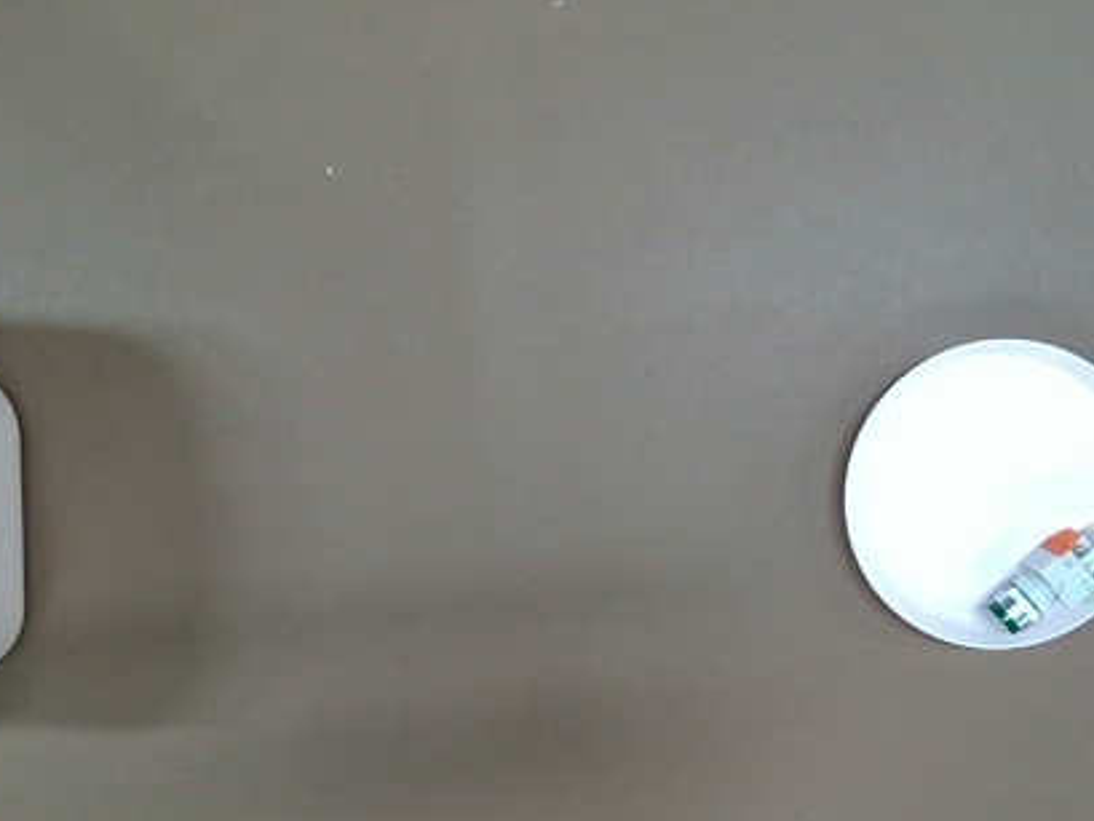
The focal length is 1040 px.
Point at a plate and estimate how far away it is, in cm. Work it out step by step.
Pixel: (1004, 445)
Edge pixels: (1001, 340), (1001, 648)
Apparent size = 648 − 340 = 308 px
Real size ≈ 18.5 cm
Distance from the camera = focal length × real size / apparent size = 1040 × 18.5 / 308 = 62.5 cm
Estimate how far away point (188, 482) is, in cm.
64.5
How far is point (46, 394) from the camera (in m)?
0.641
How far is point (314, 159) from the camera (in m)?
0.619
